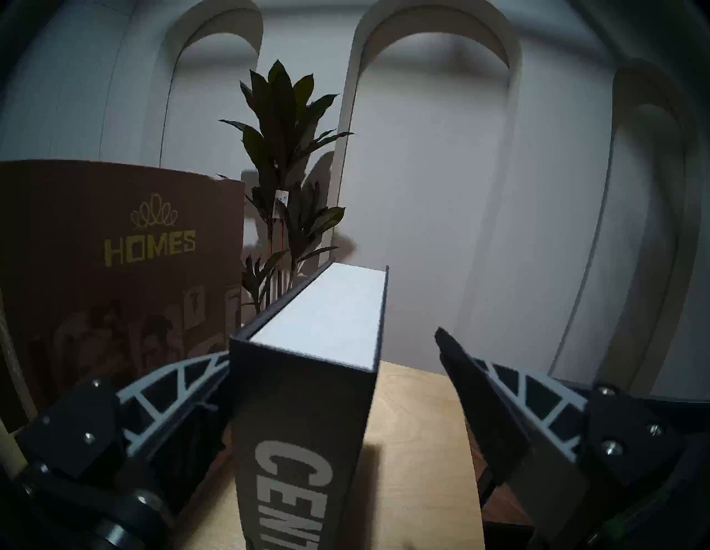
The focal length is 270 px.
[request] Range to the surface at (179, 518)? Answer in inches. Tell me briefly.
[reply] The camera is separated from the surface at (179, 518) by 7.0 in.
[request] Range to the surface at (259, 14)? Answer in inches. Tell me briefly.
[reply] The camera is separated from the surface at (259, 14) by 52.5 in.
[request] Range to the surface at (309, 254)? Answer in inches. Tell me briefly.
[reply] The camera is separated from the surface at (309, 254) by 52.1 in.
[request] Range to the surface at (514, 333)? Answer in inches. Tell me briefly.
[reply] The camera is separated from the surface at (514, 333) by 50.0 in.
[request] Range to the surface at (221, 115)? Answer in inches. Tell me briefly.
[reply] The camera is separated from the surface at (221, 115) by 59.6 in.
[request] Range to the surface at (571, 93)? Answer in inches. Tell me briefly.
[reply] The camera is separated from the surface at (571, 93) by 38.9 in.
